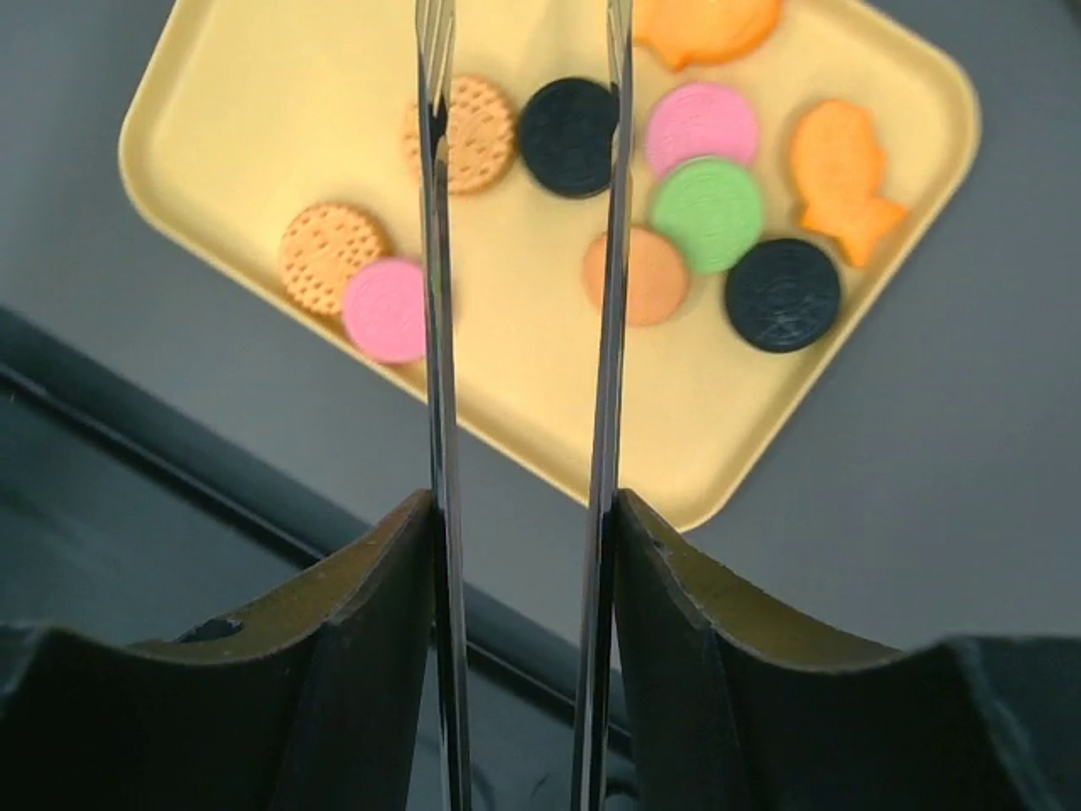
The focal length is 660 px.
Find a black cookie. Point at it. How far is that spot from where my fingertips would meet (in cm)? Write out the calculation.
Where the fingertips would meet: pixel (523, 501), depth ≈ 14.9 cm
Black cookie: pixel (782, 291), depth ≈ 26.1 cm
Ahead = object depth - fingertip depth = 26.1 - 14.9 = 11.2 cm
Right of the fingertips ≈ 10.0 cm
Down from the fingertips ≈ -6.7 cm
Total distance = √(ahead² + right² + down²) = √(11.2² + 10.0² + (-6.7)²) = 16.4 cm
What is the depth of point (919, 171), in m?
0.26
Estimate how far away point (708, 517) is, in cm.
28.2
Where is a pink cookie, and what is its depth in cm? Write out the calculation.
Position in the image: (703, 119)
Edges: (645, 135), (755, 118)
Size in the image = √((755 - 645)² + (135 - 118)²) = 111 px
Actual size ≈ 4.3 cm
Distance from the camera = focal length · actual size / size in the image = 660 · 4.3 / 111 = 25.6 cm
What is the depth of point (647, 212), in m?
0.27
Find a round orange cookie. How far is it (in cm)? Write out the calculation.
Position in the image: (331, 237)
Edges: (292, 296), (360, 211)
Size in the image = √((360 - 292)² + (296 - 211)²) = 109 px
Actual size ≈ 4.7 cm
Distance from the camera = focal length · actual size / size in the image = 660 · 4.7 / 109 = 28.5 cm
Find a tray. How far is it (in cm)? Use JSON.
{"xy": [267, 108], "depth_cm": 28.6}
